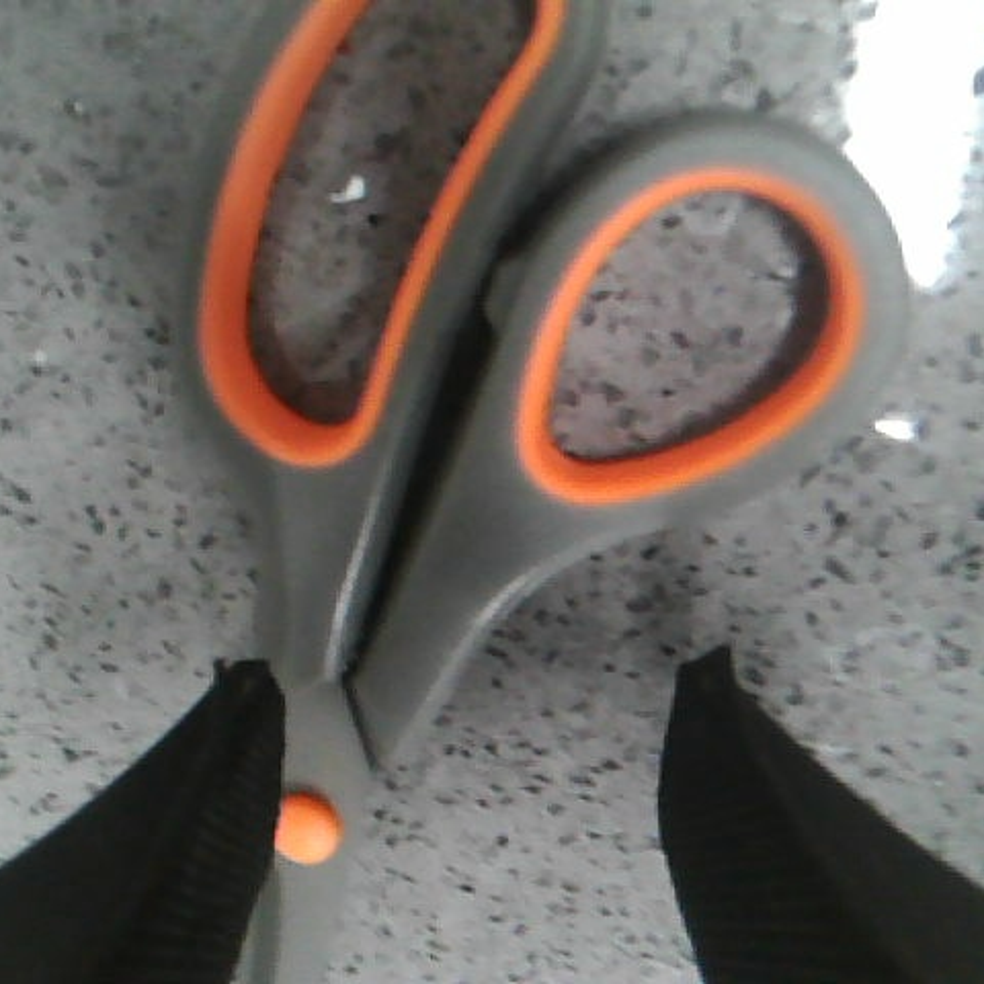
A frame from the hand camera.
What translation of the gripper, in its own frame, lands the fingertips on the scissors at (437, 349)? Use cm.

0.4 cm left, then 4.3 cm up, then 1.1 cm forward

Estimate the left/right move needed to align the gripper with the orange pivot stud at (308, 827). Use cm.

2.2 cm left

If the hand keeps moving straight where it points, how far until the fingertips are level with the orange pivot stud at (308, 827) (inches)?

0.5 in

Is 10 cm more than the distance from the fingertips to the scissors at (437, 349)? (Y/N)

Y

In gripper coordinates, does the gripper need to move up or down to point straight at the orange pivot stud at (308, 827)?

down

